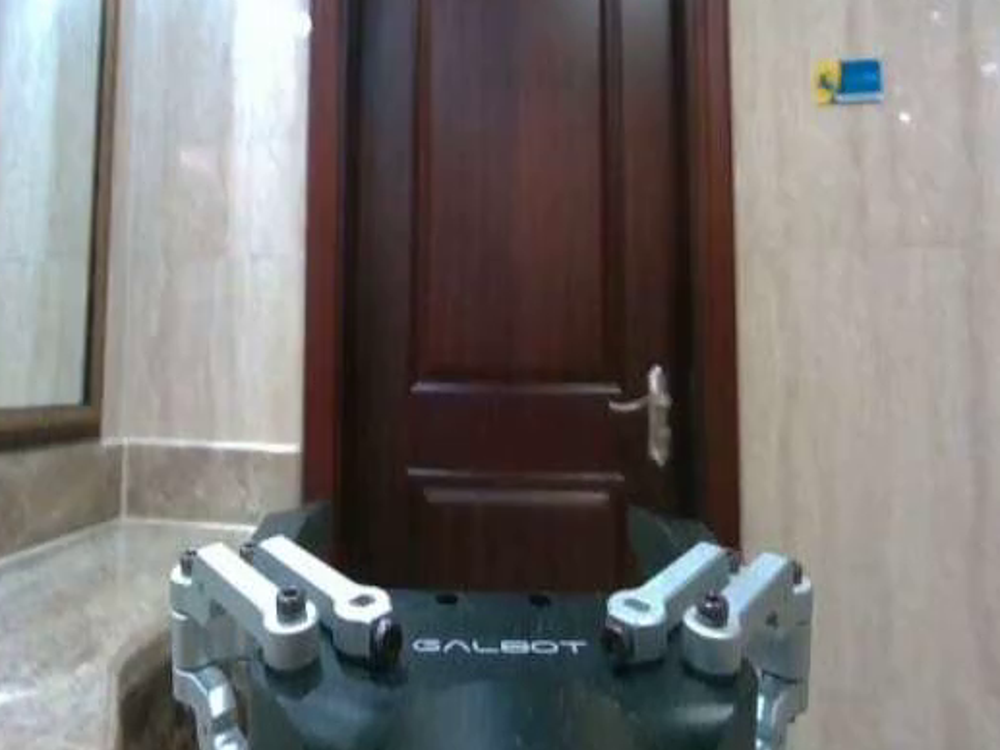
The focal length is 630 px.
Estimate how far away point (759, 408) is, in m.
1.146
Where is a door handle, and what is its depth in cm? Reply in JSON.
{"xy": [656, 401], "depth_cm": 123.7}
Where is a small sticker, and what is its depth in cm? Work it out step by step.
Pixel: (840, 82)
Edges: (815, 83), (882, 83)
Apparent span = 882 - 815 = 67 px
Physical span ≈ 12.3 cm
Distance = focal length × physical span / apparent span = 630 × 12.3 / 67 = 115.7 cm
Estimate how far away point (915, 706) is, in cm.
108.0
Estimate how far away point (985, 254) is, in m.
1.136
